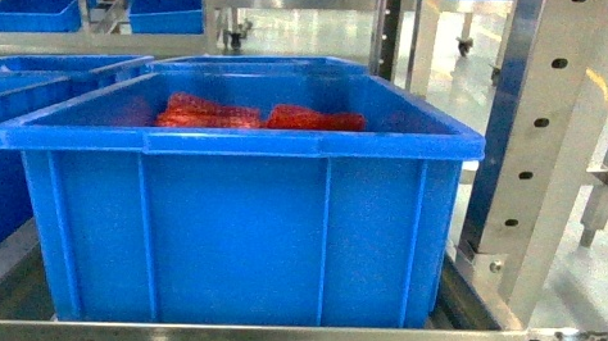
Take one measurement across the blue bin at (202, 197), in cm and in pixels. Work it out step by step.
True span ≈ 31.5 cm
Edge pixels: (31, 195), (453, 202)
Apparent span = √((453 - 31)² + (202 - 195)²) = 422 px
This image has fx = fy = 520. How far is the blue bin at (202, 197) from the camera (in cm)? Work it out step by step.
Distance = focal length · true span / apparent span = 520 · 31.5 / 422 = 38.8 cm
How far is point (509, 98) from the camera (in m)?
0.446
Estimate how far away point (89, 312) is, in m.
0.432
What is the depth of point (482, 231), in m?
0.502
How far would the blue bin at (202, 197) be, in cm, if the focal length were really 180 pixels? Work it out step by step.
Distance = focal length · true span / apparent span = 180 · 31.5 / 422 = 13.4 cm
